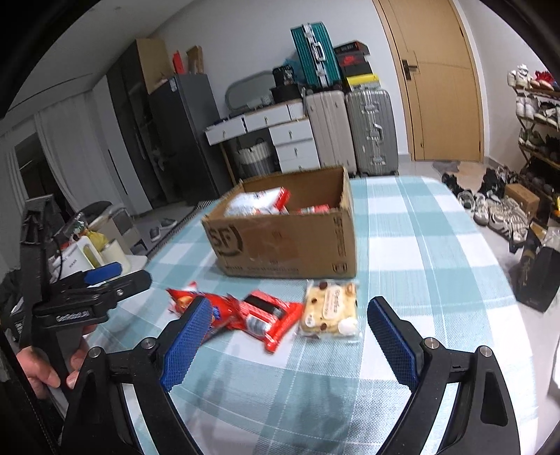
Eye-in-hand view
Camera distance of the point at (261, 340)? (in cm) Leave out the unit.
24.8

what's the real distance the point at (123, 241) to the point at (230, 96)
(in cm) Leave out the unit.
198.3

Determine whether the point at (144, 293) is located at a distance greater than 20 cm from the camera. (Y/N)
Y

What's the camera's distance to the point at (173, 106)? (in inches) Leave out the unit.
71.3

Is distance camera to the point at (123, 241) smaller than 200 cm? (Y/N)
Y

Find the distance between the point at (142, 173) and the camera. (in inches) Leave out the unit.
102.5

